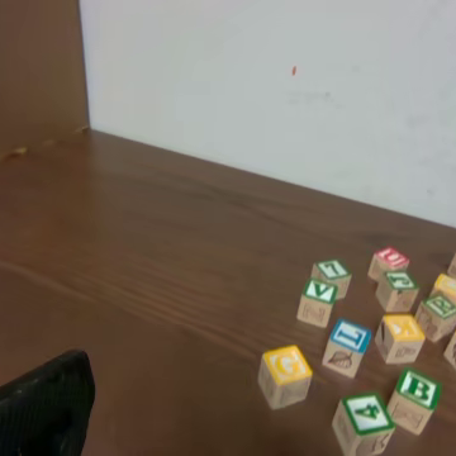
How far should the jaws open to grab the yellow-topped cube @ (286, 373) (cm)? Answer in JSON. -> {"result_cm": 4.0}
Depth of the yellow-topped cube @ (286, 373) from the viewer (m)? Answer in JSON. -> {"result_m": 0.301}
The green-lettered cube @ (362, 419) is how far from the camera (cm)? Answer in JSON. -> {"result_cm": 27.9}
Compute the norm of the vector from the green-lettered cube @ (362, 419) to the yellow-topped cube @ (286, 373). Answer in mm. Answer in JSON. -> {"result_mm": 61}
